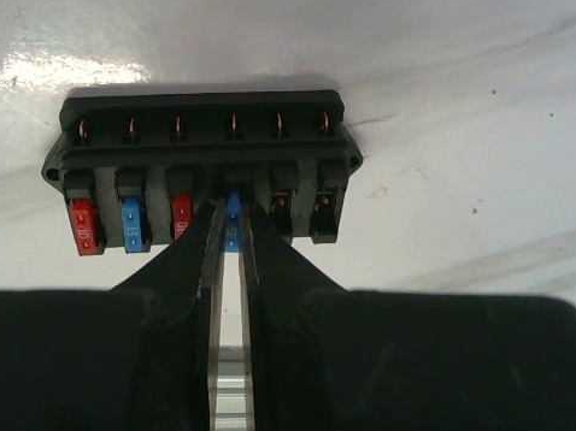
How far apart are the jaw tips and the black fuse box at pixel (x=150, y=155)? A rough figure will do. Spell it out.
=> One inch
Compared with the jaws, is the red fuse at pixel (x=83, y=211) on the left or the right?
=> Left
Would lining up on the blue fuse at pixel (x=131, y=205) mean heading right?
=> No
